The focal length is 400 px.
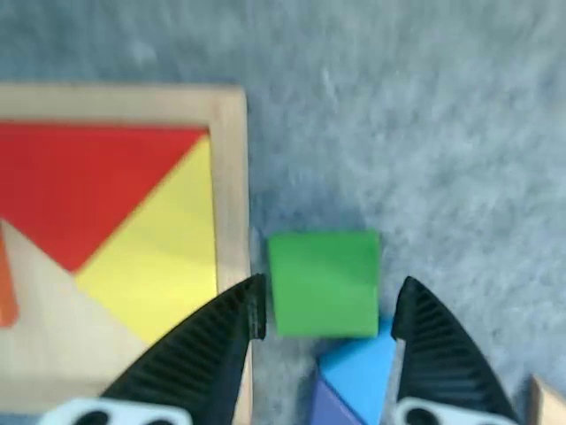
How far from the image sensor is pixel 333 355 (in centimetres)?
14.8

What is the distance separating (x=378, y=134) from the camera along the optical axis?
0.413ft

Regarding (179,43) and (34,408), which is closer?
(179,43)

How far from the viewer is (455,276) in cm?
14.0

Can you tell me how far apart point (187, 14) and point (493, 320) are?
0.471ft

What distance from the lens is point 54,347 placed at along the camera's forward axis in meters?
0.154

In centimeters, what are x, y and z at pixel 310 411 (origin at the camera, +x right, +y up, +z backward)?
(0.7, -7.5, -15.2)

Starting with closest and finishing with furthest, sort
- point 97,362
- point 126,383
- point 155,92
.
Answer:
point 126,383 → point 155,92 → point 97,362

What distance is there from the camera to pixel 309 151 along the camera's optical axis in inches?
5.06

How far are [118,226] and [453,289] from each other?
116 mm

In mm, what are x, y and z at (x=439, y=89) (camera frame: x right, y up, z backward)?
(45, 37, -121)

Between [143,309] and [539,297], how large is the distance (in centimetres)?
13.8

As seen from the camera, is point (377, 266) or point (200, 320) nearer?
point (200, 320)

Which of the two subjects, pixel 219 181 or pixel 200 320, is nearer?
pixel 200 320

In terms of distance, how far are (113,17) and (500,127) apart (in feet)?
0.399

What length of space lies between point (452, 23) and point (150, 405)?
123mm

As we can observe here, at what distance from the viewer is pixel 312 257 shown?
12.9 centimetres

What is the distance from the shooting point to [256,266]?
14.2 centimetres

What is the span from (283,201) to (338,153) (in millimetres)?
24

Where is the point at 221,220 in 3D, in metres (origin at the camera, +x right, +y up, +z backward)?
(-0.023, -0.002, -0.127)

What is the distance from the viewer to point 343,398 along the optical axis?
14.7 cm

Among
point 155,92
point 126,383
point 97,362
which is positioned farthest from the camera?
point 97,362

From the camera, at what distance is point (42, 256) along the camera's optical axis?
14.2cm
